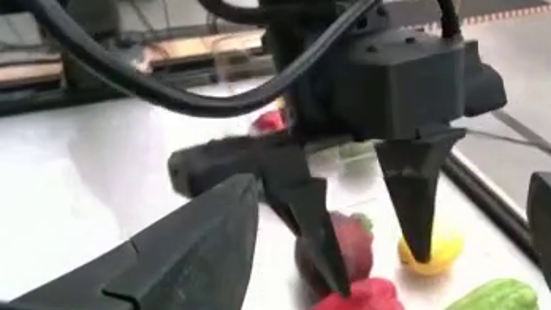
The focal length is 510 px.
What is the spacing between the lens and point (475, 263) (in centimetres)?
49.3

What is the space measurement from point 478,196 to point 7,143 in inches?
23.23

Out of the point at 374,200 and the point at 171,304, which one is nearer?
the point at 171,304

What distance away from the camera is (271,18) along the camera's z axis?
0.27m

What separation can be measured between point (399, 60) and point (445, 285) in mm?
317

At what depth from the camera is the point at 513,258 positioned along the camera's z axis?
0.49m

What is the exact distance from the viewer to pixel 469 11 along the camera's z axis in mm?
3770

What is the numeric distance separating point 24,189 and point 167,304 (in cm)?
61.0

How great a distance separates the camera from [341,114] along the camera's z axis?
261 millimetres

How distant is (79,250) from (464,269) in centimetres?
37.4

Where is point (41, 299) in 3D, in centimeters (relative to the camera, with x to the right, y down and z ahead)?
(-2.7, 1.7, 6.5)

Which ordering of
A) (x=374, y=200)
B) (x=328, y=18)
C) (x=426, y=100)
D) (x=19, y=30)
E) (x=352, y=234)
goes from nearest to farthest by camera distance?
(x=426, y=100), (x=328, y=18), (x=352, y=234), (x=374, y=200), (x=19, y=30)

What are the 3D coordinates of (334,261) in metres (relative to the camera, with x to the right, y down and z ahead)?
(0.035, 0.060, 0.292)

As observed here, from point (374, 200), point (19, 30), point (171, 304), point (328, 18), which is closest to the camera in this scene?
point (171, 304)

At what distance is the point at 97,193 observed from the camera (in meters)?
0.61

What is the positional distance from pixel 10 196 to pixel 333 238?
0.46 m

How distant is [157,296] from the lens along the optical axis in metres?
0.07

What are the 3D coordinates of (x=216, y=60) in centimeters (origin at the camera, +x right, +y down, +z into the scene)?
(-9.9, -16.3, 88.8)

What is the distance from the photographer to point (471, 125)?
244.2 cm

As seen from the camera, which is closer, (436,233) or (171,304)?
(171,304)

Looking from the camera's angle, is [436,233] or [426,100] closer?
[426,100]

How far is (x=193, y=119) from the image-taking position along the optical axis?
0.74 meters

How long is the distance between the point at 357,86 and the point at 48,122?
1.983ft
